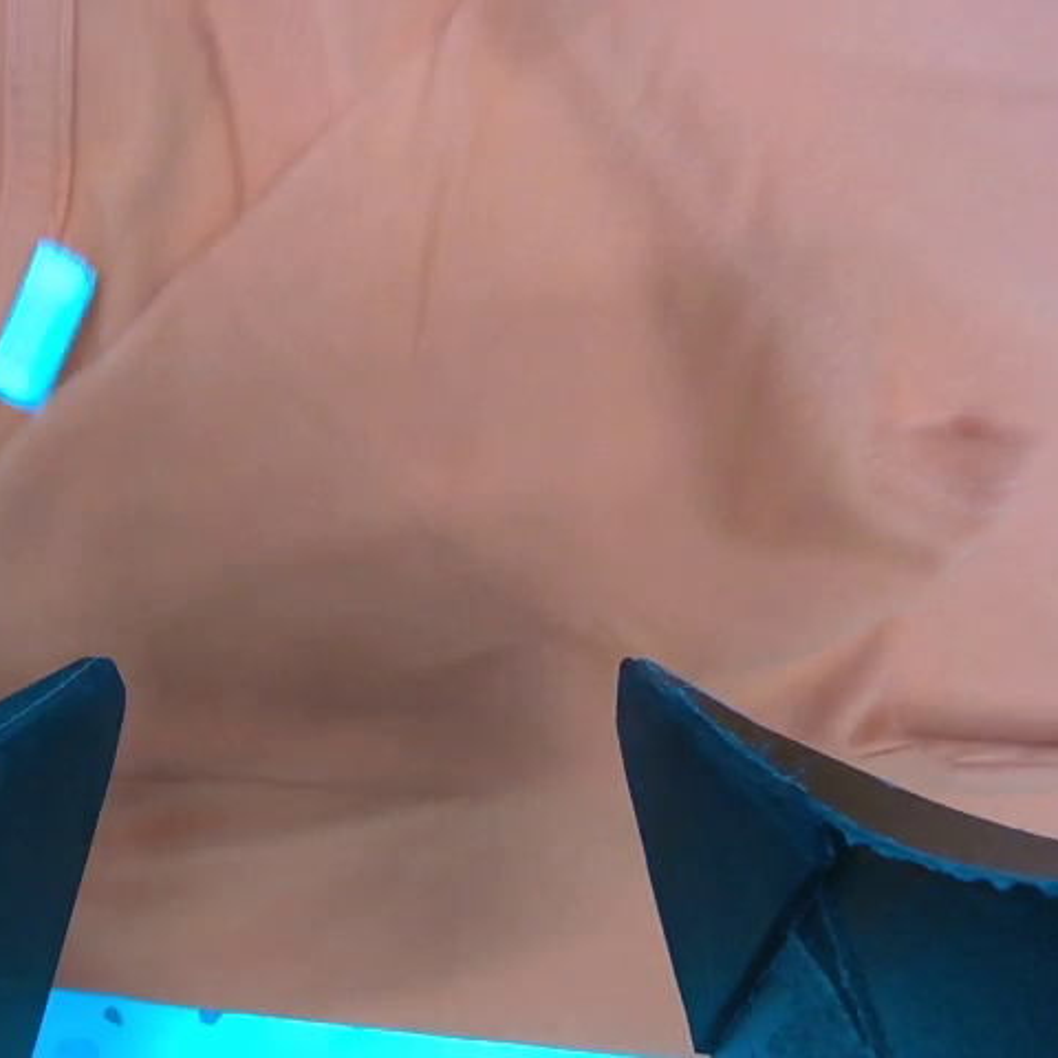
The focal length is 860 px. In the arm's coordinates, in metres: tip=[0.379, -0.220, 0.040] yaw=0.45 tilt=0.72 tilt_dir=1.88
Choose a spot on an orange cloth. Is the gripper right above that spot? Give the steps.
Orange cloth: at (538, 340)
Spot straight below the gripper: (353, 637)
Offset right in the image ≈ 0.037 m
Offset up in the image ≈ 0.060 m
Image right, in the arm's axes = (cos(yaw), sin(yaw)) = (cos(0.45), sin(0.45)) = (0.900, 0.435)
Image up, in the arm's axes = (-sin(yaw), cos(yaw)) = (-0.435, 0.900)
Move = offset right * image right + offset up * image up = 0.037 * (0.900, 0.435) + 0.060 * (-0.435, 0.900) = (0.007, 0.070) m
Goal = tip + move = (0.379, -0.220) + (0.007, 0.070) = (0.386, -0.150) m
Length of the move = sqrt(0.007^2 + 0.070^2) = 0.070 m
Lined up (within 0.02 m)? 0.070 >= 0.02, so no
